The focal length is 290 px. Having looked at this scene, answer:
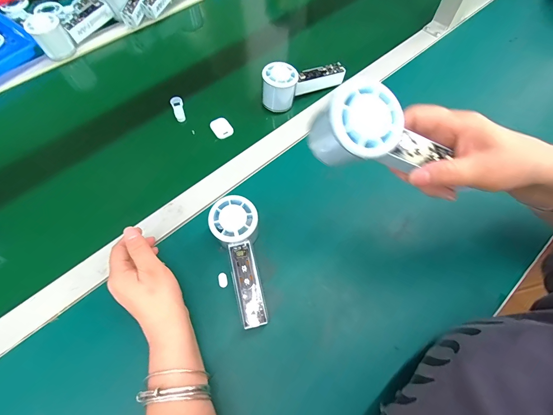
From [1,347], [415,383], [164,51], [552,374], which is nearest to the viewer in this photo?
[552,374]

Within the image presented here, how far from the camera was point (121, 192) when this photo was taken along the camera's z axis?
554 mm

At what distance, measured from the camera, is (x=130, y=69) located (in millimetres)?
648

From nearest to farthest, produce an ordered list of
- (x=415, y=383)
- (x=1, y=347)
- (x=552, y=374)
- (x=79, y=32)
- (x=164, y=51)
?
1. (x=552, y=374)
2. (x=415, y=383)
3. (x=1, y=347)
4. (x=79, y=32)
5. (x=164, y=51)

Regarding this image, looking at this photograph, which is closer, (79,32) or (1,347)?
(1,347)

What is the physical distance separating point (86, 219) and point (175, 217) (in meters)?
0.23

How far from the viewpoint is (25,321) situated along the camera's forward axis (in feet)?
1.12

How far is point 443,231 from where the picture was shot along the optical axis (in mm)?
401

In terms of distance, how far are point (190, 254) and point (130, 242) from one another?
0.09m

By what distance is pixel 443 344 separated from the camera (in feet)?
0.89

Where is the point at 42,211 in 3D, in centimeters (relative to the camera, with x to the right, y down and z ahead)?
(-39.2, 0.8, 48.0)

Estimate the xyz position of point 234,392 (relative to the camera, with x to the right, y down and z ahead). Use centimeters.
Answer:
(-4.4, 19.7, 30.5)

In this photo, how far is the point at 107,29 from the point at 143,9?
0.08m

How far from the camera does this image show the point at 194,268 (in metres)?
0.37

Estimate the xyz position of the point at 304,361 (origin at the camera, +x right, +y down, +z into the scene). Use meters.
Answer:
(0.033, 0.181, 0.338)

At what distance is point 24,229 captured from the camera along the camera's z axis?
460mm

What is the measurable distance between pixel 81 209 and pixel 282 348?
431 mm

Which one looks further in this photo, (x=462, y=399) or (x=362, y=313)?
(x=362, y=313)

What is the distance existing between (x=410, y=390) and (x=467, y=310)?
0.17 meters

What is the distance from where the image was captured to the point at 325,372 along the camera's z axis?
333 mm

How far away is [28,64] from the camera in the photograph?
55.0cm

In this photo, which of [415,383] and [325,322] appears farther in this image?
[325,322]

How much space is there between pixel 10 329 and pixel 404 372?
0.46m
